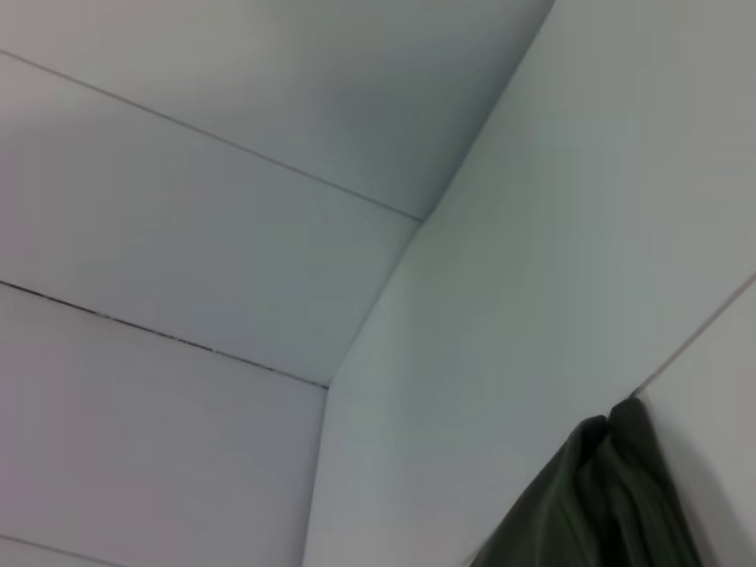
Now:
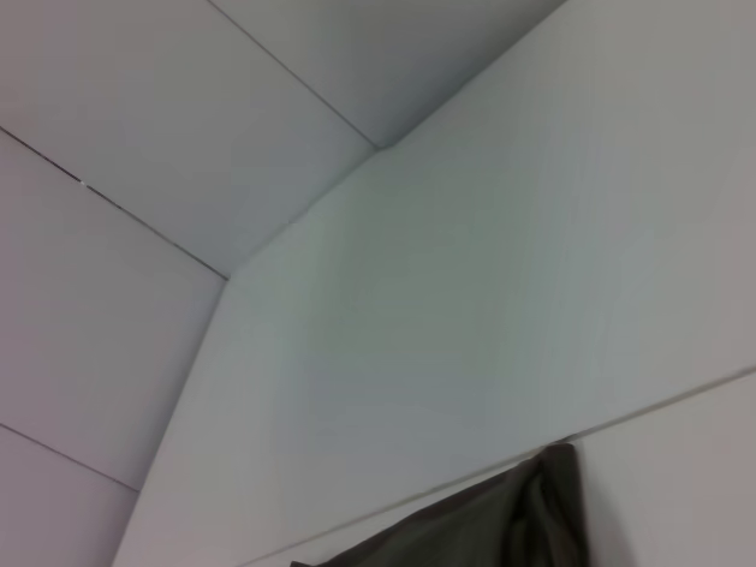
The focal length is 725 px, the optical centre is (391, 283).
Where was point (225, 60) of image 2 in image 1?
[264, 189]
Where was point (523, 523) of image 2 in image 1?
[603, 481]
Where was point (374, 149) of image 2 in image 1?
[418, 223]
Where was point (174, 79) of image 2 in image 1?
[228, 221]
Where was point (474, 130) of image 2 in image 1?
[494, 168]
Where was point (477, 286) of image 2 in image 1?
[527, 297]
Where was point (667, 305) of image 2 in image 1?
[686, 237]
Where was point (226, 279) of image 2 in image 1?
[327, 388]
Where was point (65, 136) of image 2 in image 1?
[153, 301]
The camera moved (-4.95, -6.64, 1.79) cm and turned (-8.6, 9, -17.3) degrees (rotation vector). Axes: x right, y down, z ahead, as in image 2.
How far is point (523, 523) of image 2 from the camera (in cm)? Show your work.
In image 1: (603, 481)
Lens distortion: small
With the camera's turn undone = (603, 481) rotated by (8.6, -9, 17.3) degrees = (433, 399)
Parallax in y = 399 − 523 = -124 px
Pixels from centre = 399 − 283 = 116 px
Depth = (focal length × move down − pixels from centre × move ahead) ÷ parallax = (725 × (-6.64) − 116 × 1.79) ÷ (-124) = (-4814 − 207.64) ÷ (-124) = -5021.64 ÷ (-124) = 40.5 cm
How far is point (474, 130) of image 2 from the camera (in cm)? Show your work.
In image 1: (494, 168)
Lens distortion: small
With the camera's turn undone = (494, 168) rotated by (8.6, -9, 17.3) degrees = (429, 77)
Parallax in y = 77 − 130 = -53 px
Pixels from centre = 77 − 283 = -206 px
Depth = (focal length × move down − pixels from centre × move ahead) ÷ parallax = (725 × (-6.64) − (-206) × 1.79) ÷ (-53) = (-4814 − (-368.74)) ÷ (-53) = -4445.26 ÷ (-53) = 83.9 cm
